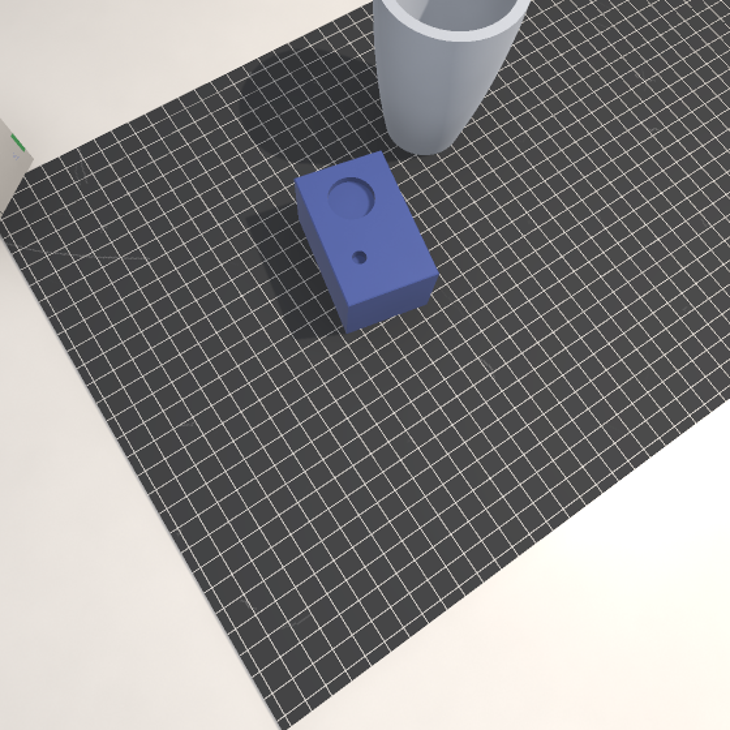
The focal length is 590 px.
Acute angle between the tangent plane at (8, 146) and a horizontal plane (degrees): 90 deg
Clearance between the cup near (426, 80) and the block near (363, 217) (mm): 22 mm
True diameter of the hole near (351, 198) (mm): 21 mm
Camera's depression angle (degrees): 74 deg
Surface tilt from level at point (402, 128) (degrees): 79 deg
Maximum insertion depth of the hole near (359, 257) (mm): 5 mm
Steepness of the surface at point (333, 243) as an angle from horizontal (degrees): 0 deg
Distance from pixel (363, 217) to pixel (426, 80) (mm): 60 mm
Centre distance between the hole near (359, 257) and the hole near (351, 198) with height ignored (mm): 28 mm
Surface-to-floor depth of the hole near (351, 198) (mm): 4 mm
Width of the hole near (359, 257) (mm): 6 mm
